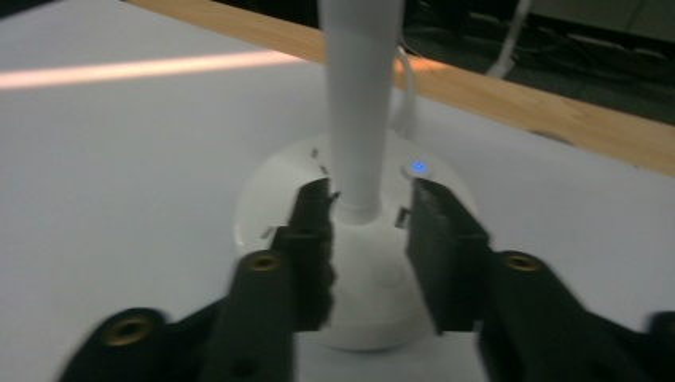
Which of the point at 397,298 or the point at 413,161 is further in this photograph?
the point at 413,161

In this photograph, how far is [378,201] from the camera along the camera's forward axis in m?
0.15

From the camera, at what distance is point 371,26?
8.9cm

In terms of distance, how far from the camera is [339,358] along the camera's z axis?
0.480 ft

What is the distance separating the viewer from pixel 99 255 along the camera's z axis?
18.1 centimetres

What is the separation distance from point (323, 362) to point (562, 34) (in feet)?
7.12

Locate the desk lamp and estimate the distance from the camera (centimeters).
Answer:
(362, 102), 10.9 centimeters

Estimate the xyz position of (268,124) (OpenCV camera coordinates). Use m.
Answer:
(-0.051, -0.048, 0.255)

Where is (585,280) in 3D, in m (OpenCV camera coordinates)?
(0.123, 0.045, 0.170)

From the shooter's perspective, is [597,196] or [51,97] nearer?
[597,196]

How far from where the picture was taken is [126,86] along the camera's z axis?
29.1cm

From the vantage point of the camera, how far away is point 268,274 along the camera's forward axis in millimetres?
66

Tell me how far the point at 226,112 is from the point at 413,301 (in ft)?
0.66

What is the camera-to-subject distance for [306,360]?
14.6cm

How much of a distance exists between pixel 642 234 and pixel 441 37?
1.92m

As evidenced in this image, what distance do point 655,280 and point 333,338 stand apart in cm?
16.3

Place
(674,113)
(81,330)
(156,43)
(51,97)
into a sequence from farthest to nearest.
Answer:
(674,113)
(156,43)
(51,97)
(81,330)

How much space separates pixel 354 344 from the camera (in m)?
0.14
